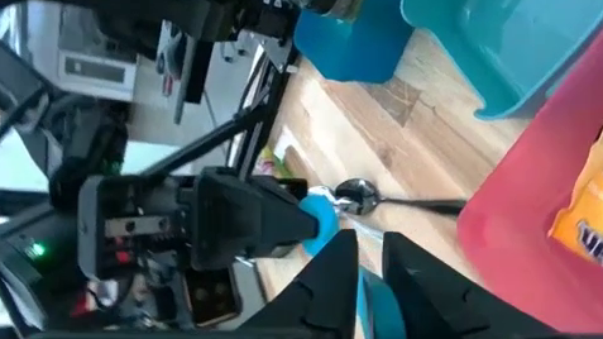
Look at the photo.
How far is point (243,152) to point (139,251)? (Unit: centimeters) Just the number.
50.5
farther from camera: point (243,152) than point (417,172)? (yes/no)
Yes
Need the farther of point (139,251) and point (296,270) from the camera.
point (296,270)
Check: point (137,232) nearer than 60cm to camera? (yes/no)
Yes
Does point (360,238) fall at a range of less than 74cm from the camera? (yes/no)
Yes
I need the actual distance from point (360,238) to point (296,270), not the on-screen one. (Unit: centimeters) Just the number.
15.9
